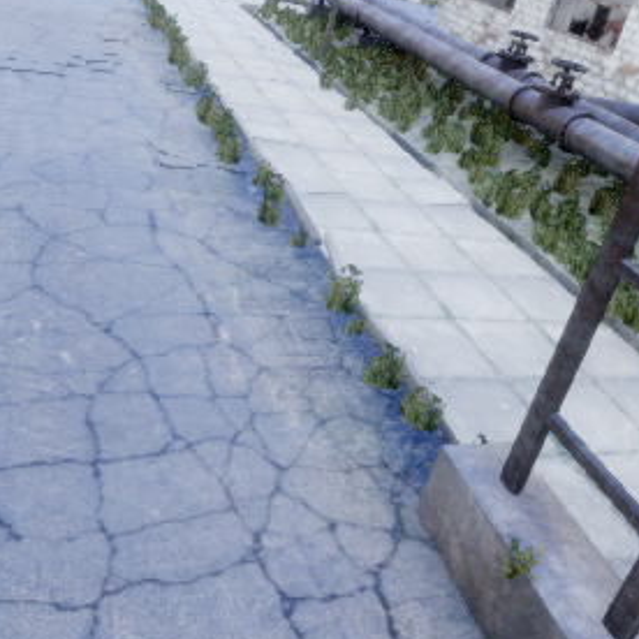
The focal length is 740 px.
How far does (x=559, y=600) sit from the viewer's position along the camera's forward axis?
4032mm

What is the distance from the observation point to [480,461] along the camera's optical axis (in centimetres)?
484

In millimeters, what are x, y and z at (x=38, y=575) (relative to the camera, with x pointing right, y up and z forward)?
(-1517, -1346, 4071)

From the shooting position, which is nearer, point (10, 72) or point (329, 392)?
point (329, 392)

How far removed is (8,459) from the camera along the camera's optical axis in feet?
15.4

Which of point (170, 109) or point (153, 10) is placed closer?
point (170, 109)

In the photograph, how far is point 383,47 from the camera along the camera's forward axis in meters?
19.9

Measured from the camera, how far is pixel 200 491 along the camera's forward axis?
4864 mm

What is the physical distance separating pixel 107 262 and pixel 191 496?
9.95 ft

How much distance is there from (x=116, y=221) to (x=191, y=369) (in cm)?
265

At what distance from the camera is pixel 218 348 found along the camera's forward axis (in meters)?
6.27

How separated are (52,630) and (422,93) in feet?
50.8

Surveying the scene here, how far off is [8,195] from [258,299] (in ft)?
9.96

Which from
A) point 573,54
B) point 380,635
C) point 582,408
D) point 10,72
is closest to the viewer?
point 380,635

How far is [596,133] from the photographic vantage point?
11657 millimetres

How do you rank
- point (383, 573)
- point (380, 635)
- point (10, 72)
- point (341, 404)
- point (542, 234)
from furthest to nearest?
point (10, 72), point (542, 234), point (341, 404), point (383, 573), point (380, 635)

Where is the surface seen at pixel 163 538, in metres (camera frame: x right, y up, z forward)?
(-0.93, -1.26, 4.48)

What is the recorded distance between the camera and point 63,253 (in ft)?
22.9

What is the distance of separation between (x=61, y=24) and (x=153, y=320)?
1144cm

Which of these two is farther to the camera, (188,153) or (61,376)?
(188,153)

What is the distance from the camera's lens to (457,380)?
6.75 m

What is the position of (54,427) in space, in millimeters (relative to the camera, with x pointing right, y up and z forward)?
(-1796, -700, 5017)

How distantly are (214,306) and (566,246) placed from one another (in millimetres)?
5209
